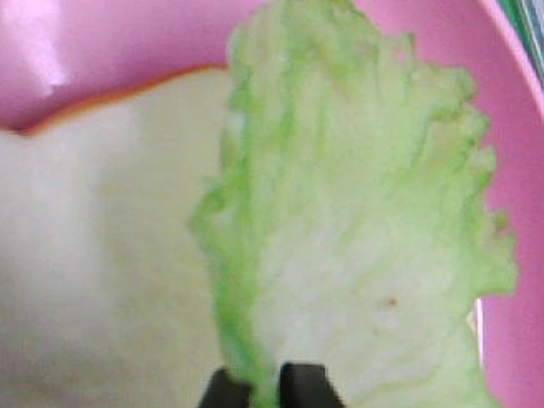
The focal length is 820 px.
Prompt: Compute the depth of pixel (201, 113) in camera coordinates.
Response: Looks like 14.0 cm.

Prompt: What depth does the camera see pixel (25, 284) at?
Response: Roughly 12.0 cm.

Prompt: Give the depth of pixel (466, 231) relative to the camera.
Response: Roughly 13.6 cm.

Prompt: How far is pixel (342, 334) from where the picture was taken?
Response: I'd estimate 12.3 cm.

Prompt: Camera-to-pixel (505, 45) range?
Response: 18.4 cm.

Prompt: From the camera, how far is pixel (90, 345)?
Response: That's 12.7 cm.

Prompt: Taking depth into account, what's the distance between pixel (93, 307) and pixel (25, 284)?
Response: Somewhere around 1.2 cm.

